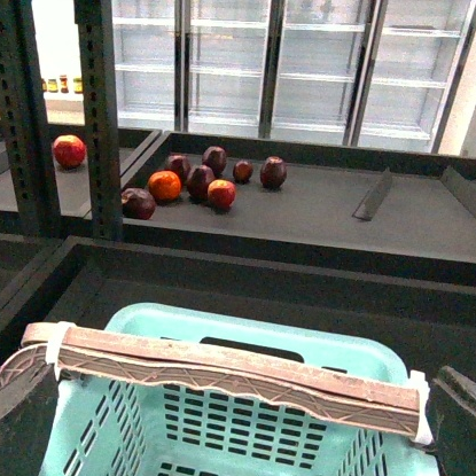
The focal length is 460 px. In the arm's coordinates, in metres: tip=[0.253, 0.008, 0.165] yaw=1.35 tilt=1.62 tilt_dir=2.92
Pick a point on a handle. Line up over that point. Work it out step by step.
Handle: at (314, 390)
Where the gripper would land: below the picture
Error right in the picture ≈ 0.059 m
Error up in the picture ≈ 0.117 m
Picture right, in the arm's axes = (cos(yaw), sin(yaw)) = (cos(1.35), sin(1.35)) = (0.219, 0.976)
Picture up, in the arm's axes = (-sin(yaw), cos(yaw)) = (-0.976, 0.219)
Move = error right · picture right + error up · picture up = 0.059 · (0.219, 0.976) + 0.117 · (-0.976, 0.219) = (-0.101, 0.083) m
Goal = tip + move = (0.253, 0.008) + (-0.101, 0.083) = (0.152, 0.091) m
Distance to move = √((-0.101)² + 0.083²) = 0.131 m
Already lined up (within 0.02 m)? 0.131 ≥ 0.02, so no
